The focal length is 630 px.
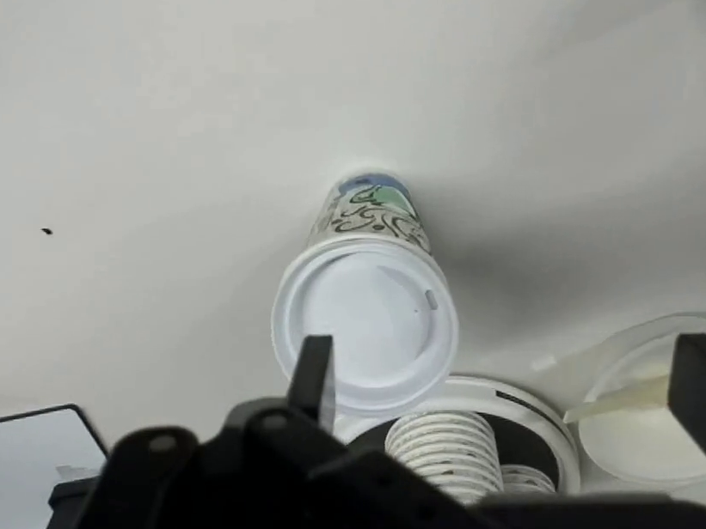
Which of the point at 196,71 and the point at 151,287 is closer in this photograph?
the point at 196,71

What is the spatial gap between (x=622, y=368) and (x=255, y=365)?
0.289 meters

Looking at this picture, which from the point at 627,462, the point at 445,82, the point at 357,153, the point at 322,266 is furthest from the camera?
the point at 627,462

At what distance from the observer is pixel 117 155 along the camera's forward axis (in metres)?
0.415

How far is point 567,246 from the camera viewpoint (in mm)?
434

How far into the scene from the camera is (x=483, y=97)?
381mm

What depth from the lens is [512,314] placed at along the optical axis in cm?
46.8

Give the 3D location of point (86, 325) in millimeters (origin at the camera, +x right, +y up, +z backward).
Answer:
(-202, -46, -490)

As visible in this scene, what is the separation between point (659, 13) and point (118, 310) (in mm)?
411

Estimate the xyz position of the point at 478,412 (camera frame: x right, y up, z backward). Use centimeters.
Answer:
(10.0, -11.8, -49.2)

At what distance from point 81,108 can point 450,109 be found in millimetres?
226

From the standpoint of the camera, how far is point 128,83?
1.276 feet

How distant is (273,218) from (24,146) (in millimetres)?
161

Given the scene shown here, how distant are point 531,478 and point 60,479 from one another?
1.348 feet

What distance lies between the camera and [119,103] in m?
0.396

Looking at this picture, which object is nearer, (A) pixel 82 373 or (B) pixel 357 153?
(B) pixel 357 153

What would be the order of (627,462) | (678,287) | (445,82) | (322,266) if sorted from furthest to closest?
(627,462), (678,287), (445,82), (322,266)

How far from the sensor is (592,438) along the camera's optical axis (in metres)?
0.499

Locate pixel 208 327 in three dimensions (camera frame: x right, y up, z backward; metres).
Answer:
(-0.109, -0.048, -0.487)

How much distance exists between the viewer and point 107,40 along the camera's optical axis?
0.376 metres

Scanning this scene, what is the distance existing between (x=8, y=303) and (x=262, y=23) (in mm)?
288

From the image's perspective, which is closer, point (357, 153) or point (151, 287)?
point (357, 153)

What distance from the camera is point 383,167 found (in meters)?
0.409
